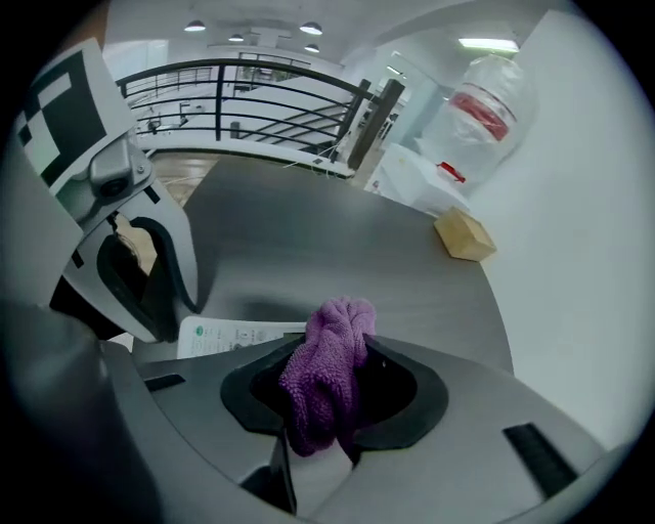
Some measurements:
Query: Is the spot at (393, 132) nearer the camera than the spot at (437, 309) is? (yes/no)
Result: No.
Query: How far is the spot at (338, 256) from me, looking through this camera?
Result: Looks like 21.7 cm.
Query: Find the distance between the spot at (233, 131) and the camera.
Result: Roughly 147.6 cm from the viewpoint.
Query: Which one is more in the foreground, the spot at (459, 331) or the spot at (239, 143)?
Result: The spot at (459, 331) is closer.
